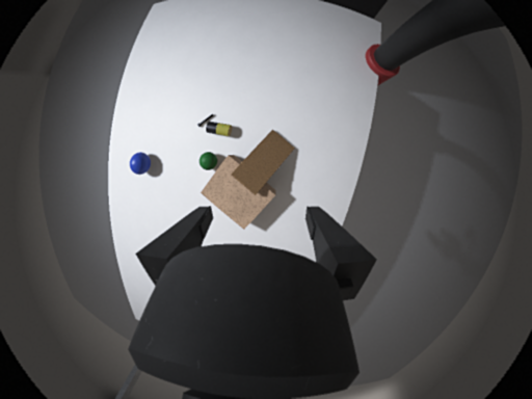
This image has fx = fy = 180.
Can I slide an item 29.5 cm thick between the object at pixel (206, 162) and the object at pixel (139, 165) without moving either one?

no

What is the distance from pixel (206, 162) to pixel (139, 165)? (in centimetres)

17.3 cm

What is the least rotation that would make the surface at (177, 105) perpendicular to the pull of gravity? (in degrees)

0°

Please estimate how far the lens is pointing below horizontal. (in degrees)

74°

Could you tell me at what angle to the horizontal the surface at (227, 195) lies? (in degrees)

0°

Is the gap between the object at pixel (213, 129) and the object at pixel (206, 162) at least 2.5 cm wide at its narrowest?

yes

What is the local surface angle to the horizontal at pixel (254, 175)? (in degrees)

25°

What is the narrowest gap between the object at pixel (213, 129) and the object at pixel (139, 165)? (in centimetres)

16.3 cm

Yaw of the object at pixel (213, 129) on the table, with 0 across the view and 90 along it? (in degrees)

13°

